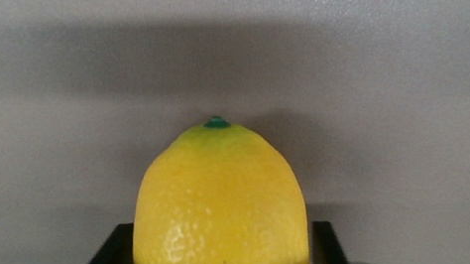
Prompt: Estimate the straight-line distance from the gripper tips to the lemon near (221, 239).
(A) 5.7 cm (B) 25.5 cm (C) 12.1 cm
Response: (A)

